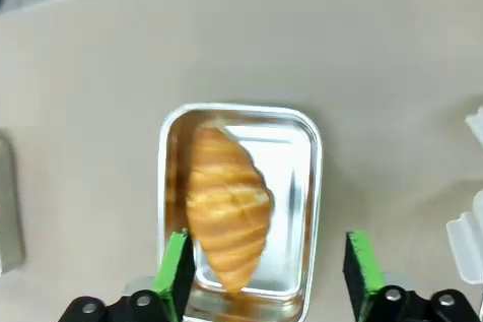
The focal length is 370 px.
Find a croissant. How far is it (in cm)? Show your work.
Position in the image: (225, 205)
Edge pixels: (186, 208), (272, 208)
Size in pixels = 272 - 186 = 86 px
Physical size ≈ 7.3 cm
Distance from the camera = focal length * physical size / size in pixels = 370 * 7.3 / 86 = 31.4 cm
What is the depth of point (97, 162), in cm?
37.1
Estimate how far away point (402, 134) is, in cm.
30.0
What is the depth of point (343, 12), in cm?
30.8
